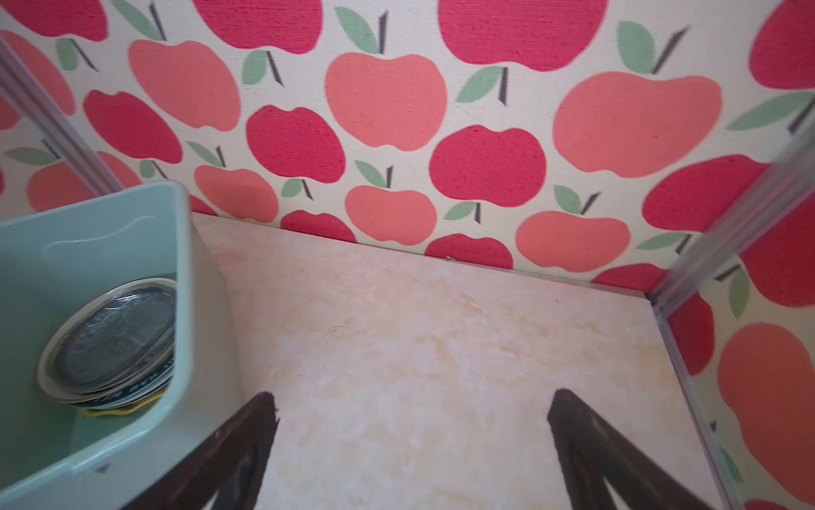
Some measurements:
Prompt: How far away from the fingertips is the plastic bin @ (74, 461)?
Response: That's about 286mm.

